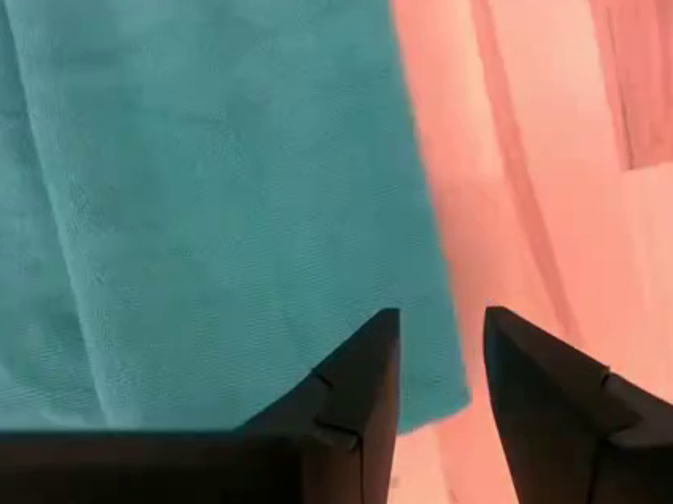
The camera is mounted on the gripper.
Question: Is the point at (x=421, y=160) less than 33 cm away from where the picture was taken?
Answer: Yes

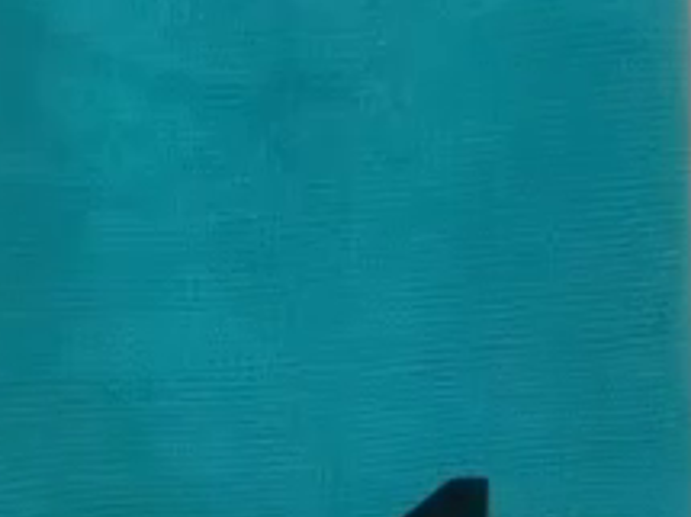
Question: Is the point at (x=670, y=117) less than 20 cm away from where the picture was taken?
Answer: Yes

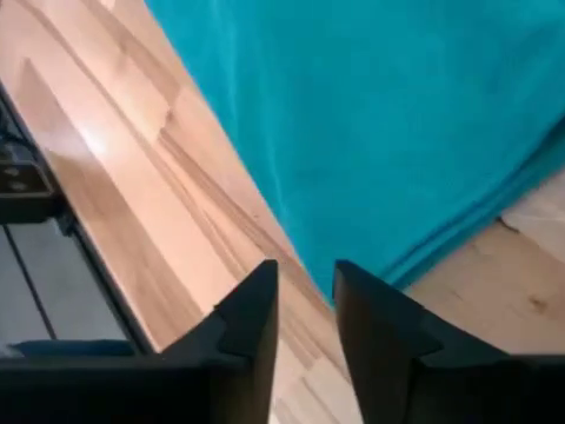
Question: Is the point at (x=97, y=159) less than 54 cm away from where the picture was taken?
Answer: Yes

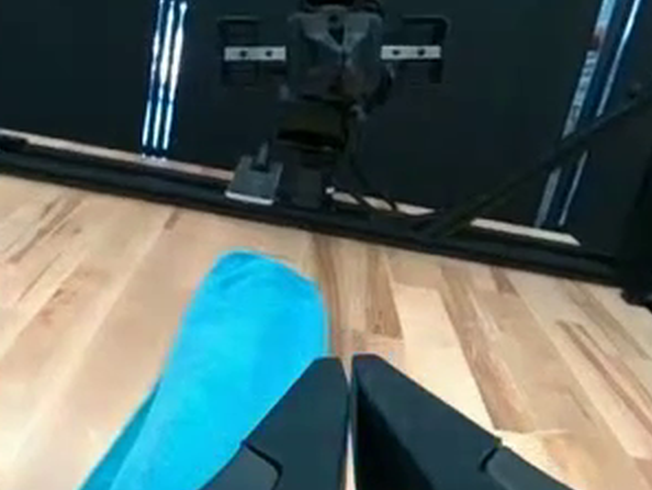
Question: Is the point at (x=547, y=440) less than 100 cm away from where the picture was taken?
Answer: Yes

